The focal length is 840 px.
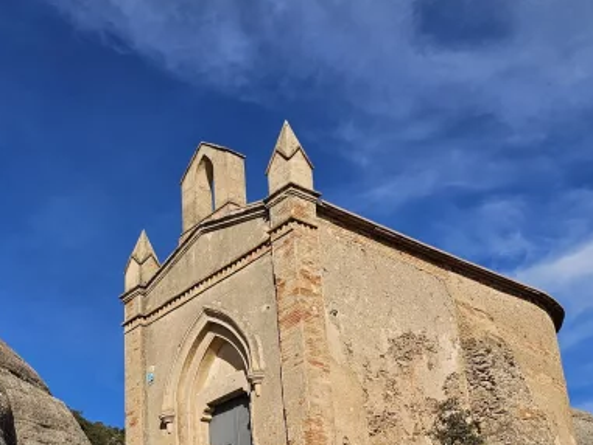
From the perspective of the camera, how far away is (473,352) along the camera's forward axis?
18603 millimetres

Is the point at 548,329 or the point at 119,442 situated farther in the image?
the point at 119,442

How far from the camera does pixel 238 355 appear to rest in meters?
17.2

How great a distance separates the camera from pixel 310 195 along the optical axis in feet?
54.4

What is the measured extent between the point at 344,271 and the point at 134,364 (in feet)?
19.6

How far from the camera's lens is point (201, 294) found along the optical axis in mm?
18179

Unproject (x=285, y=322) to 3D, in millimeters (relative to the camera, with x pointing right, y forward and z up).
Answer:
(-209, 15621, -1882)

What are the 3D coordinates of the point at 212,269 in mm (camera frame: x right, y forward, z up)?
(-1803, 17947, -1033)

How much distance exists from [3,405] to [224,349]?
39.8m

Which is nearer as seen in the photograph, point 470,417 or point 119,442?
point 470,417

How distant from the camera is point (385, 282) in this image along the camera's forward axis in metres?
17.5

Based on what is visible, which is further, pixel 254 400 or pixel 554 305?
pixel 554 305

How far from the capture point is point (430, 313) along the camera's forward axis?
1823 centimetres

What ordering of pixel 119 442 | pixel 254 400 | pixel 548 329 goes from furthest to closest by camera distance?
pixel 119 442
pixel 548 329
pixel 254 400

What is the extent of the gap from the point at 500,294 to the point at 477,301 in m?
1.21

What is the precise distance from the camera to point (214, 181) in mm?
19935

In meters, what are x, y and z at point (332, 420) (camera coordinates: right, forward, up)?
(0.64, 14.87, -3.55)

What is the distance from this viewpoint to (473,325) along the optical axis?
19523mm

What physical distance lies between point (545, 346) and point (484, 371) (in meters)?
4.57

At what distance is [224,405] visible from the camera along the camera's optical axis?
1747 centimetres

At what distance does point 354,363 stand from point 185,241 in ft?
17.1

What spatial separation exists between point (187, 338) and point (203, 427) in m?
1.96

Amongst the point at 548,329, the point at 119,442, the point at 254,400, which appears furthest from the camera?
the point at 119,442
